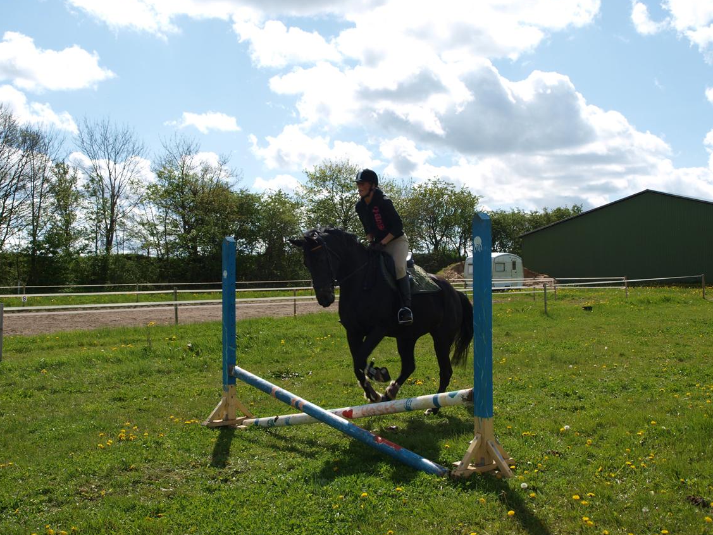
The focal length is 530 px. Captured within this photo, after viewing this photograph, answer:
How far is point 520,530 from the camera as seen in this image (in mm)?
3482

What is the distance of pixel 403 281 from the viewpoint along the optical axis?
261 inches

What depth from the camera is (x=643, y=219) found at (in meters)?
41.6

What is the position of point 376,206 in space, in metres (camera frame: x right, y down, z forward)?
(0.25, -0.77, 6.69)

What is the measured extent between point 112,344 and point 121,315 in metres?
7.35

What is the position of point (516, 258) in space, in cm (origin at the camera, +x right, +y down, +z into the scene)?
(1171, -62, 3884)

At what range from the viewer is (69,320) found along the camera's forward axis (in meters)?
18.0

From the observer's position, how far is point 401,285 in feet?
21.7

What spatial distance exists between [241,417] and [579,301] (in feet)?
65.0

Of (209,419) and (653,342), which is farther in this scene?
(653,342)

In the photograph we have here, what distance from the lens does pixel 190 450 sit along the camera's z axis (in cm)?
543

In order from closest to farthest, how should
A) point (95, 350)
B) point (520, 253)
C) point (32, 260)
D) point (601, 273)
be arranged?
point (95, 350) < point (32, 260) < point (601, 273) < point (520, 253)

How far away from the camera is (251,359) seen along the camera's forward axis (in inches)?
422

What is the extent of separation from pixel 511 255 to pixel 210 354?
103 ft

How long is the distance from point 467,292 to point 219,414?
64.1 feet

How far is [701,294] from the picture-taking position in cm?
2566

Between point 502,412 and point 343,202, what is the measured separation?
136 feet

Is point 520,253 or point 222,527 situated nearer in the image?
point 222,527

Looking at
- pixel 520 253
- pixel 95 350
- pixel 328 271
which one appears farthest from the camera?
pixel 520 253

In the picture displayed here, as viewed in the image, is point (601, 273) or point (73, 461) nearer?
point (73, 461)

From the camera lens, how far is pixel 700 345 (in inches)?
436

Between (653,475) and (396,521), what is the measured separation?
2.19m

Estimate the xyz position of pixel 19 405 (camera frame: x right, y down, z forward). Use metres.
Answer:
(-4.71, 1.92, 7.44)
